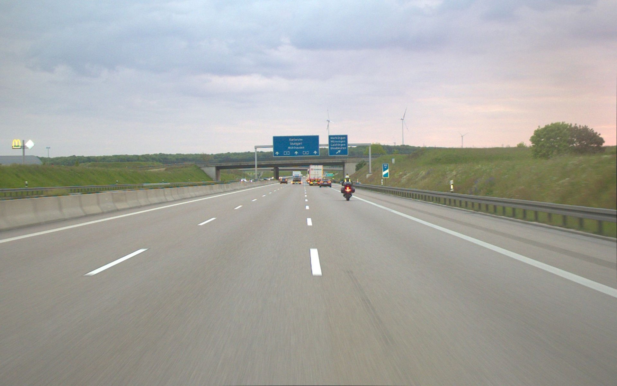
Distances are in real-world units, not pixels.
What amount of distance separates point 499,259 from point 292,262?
402cm

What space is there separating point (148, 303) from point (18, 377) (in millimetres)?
4840

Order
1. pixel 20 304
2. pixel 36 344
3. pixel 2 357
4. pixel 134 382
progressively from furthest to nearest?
pixel 20 304
pixel 36 344
pixel 2 357
pixel 134 382

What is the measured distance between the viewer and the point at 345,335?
10.7 metres

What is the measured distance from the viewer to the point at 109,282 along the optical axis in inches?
623

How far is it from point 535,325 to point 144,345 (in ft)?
13.6

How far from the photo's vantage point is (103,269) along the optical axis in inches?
700

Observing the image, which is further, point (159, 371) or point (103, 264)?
point (103, 264)

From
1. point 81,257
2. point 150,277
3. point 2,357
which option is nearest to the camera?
point 2,357

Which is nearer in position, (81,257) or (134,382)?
(134,382)

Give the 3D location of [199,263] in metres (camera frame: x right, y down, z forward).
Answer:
(-1.85, 1.28, 19.00)

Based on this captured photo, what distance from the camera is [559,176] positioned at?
5177cm

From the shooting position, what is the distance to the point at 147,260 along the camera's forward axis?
1975cm

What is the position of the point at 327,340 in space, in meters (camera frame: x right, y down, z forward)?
(0.19, 1.41, 10.28)

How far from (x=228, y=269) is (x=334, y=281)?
8.76ft

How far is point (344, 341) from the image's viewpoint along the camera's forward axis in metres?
10.3

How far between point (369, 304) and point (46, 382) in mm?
5834

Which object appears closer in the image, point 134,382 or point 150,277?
point 134,382

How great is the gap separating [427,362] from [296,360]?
110 centimetres

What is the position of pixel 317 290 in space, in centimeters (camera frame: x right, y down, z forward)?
(15, 136, 1485)

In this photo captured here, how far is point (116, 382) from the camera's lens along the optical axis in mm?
8191

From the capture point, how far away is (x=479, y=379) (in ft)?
27.3

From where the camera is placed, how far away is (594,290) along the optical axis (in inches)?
590
